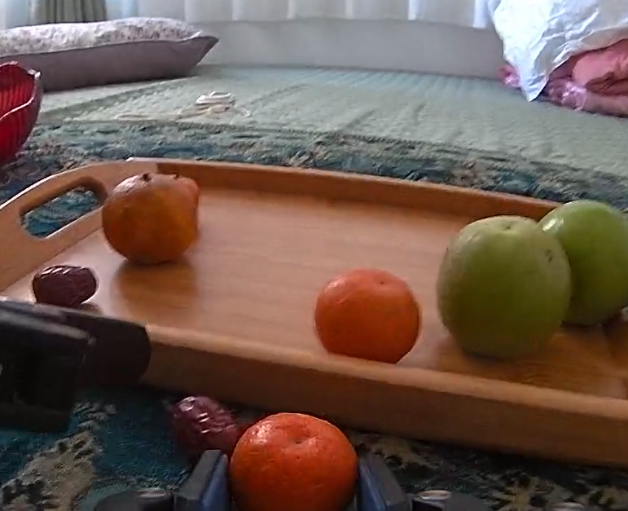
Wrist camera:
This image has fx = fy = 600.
Operator: Tell me the distance from the camera to the wooden tray at (465, 407). Measure in meters. No need to be exact. Return JSON.
Robot: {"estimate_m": 0.19}
Operator: Tell me the distance from the camera to the point at (405, 111). Measure in meters. No need to be exact. Return JSON.
Robot: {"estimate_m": 0.97}
Operator: Tell me the distance from the camera to the mandarin at (294, 473). Measure in meters. No need to be exact. Return JSON.
Robot: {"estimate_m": 0.13}
Operator: Tell me the distance from the camera to the point at (559, 346). Measure in meters. No need to be exact. Return JSON.
Robot: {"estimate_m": 0.26}
Operator: Tell me the distance from the camera to the point at (571, 342). Measure in meters. No need to be exact. Return JSON.
Robot: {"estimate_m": 0.26}
Operator: Tell me the distance from the camera to the point at (94, 182). Measure in meters. No need to be exact. Return JSON.
Robot: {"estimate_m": 0.40}
Operator: Compared with the point at (373, 326), is the point at (236, 75) farther from the camera? Return JSON.
Robot: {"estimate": true}
